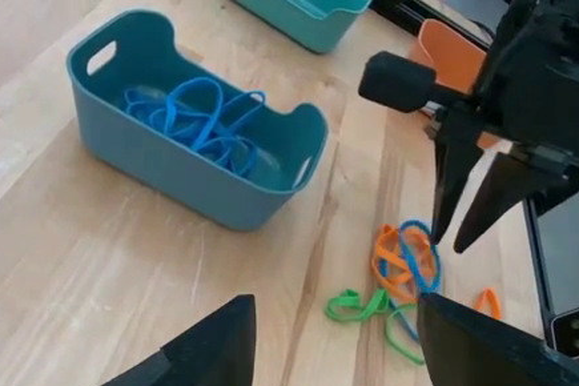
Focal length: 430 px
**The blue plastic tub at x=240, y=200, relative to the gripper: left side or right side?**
Left.

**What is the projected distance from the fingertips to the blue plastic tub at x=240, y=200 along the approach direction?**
158 mm.

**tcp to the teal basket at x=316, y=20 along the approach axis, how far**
384 mm.

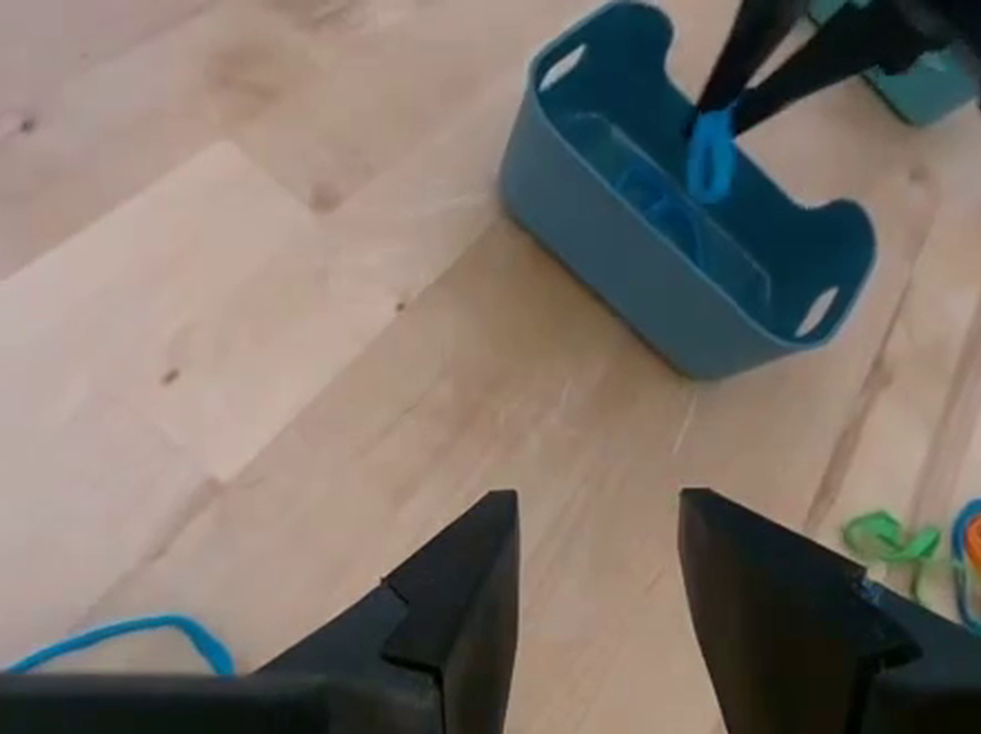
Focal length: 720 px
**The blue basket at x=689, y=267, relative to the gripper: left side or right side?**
Right.

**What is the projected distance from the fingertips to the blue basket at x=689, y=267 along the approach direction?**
165 mm.

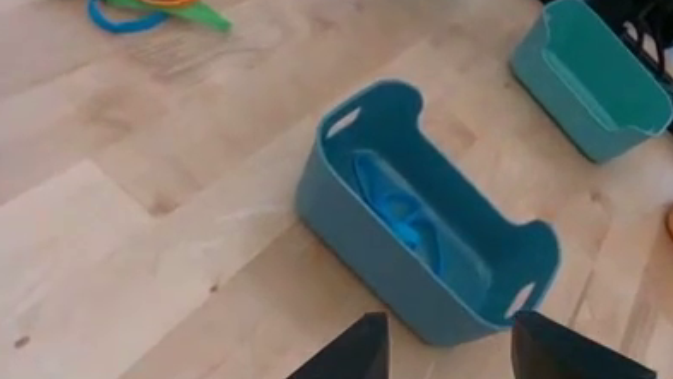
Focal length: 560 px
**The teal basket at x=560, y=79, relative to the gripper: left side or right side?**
Right.

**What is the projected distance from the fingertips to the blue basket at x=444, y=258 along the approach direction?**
247 mm.

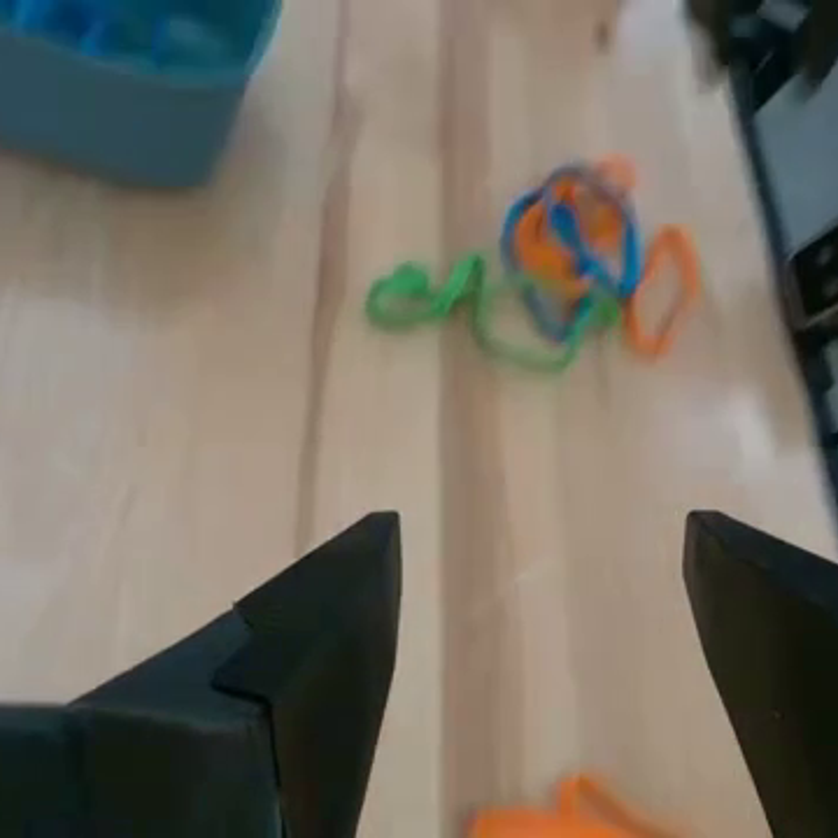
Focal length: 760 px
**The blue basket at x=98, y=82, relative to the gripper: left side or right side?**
Left.

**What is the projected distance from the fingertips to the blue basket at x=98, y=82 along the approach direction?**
130 mm.

